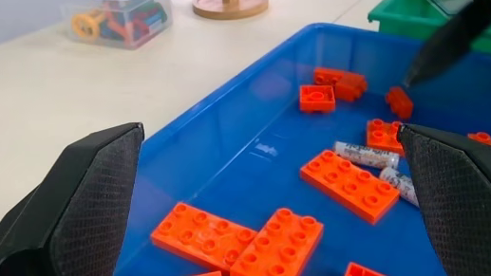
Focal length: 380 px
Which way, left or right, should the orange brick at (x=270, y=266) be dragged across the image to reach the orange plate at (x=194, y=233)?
left
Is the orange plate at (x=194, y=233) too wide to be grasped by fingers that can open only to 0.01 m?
yes
